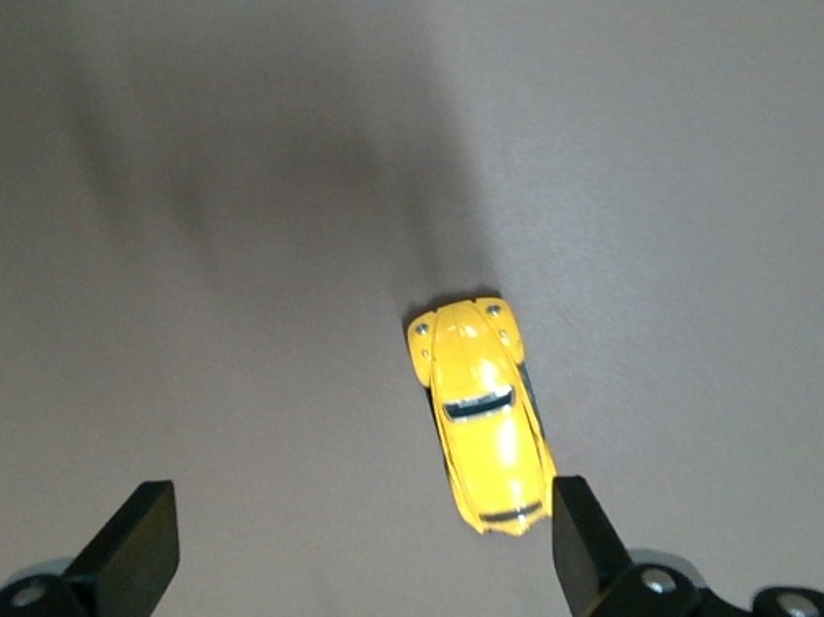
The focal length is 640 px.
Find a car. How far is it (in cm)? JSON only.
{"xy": [482, 418], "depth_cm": 24.8}
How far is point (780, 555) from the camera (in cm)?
29.7
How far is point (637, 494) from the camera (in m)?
0.295
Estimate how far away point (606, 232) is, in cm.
28.0
